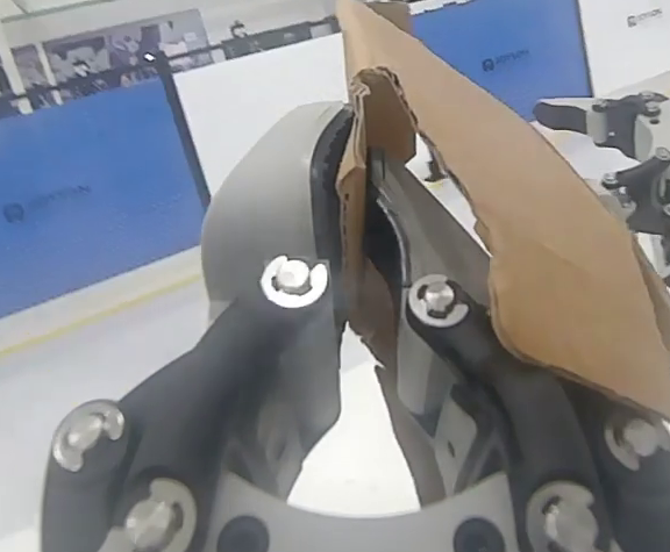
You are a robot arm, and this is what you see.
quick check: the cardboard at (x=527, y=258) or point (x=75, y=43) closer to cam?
the cardboard at (x=527, y=258)

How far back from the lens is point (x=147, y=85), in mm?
approx. 2857 millimetres

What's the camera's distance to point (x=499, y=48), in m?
approx. 3.470 metres

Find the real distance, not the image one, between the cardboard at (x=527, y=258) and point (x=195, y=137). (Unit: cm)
approx. 314.1 centimetres

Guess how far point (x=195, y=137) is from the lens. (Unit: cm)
approx. 303.0 centimetres

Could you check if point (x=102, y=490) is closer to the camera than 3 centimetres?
no

